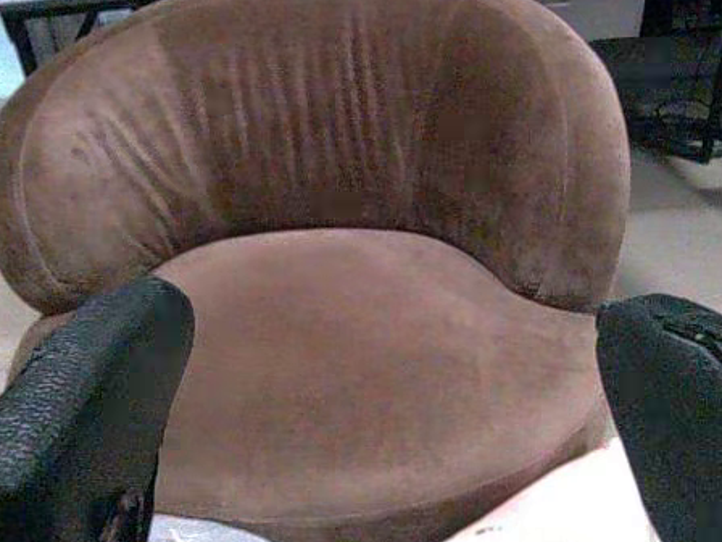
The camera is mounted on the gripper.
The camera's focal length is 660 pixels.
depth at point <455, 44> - 886mm
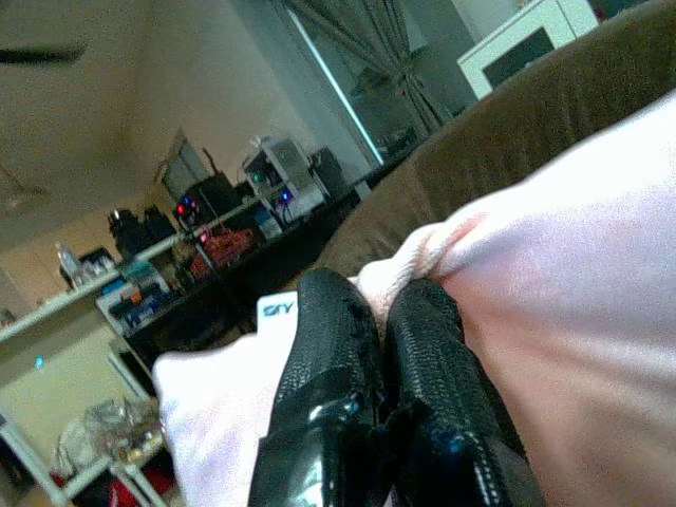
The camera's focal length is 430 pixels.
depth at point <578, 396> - 86mm
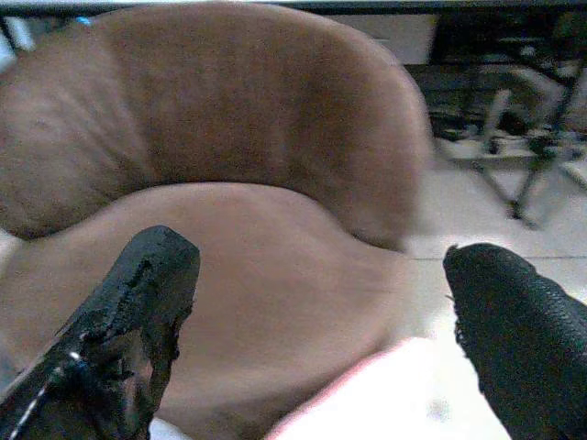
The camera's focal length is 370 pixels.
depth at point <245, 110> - 787mm
